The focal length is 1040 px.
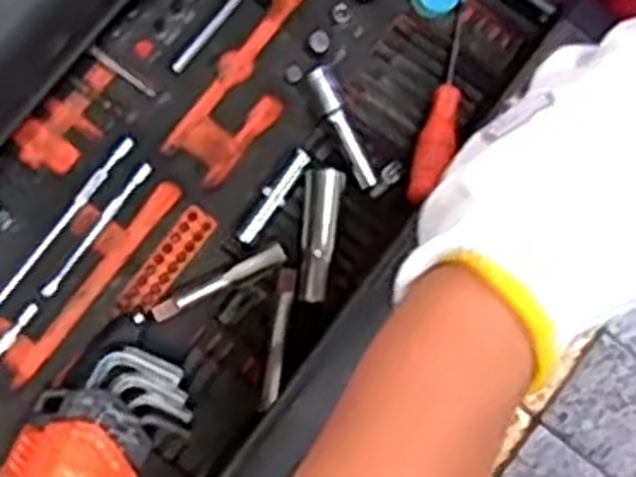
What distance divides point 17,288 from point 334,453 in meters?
0.346

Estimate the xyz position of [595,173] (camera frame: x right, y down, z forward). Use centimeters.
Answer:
(9.5, -2.2, 36.1)

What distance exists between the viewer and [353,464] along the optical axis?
0.997 feet

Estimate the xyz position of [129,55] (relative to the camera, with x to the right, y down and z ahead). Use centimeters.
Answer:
(-11.6, -11.3, 63.3)

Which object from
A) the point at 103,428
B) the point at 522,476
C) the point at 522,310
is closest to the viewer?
the point at 522,310

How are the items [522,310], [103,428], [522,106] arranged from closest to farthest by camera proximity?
1. [522,310]
2. [522,106]
3. [103,428]

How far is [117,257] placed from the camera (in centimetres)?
61.1

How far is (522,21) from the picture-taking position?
65.4 centimetres

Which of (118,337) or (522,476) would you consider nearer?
(118,337)

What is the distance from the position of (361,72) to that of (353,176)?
71 millimetres

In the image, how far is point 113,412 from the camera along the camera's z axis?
560 mm

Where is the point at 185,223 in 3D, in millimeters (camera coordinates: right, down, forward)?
(-78, -9, 610)

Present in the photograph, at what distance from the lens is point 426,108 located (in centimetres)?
64.8

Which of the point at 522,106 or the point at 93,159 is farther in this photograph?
the point at 93,159

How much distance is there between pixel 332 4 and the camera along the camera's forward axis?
2.097ft

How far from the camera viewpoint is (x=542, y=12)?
0.641 metres

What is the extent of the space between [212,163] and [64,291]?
0.120 m

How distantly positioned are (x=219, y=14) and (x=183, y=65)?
4.3 cm

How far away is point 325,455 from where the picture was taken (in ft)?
0.996

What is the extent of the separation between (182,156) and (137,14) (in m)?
0.096

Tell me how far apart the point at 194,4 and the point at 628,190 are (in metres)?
0.360

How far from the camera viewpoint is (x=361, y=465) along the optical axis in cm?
30.4

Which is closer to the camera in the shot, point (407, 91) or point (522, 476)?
point (407, 91)
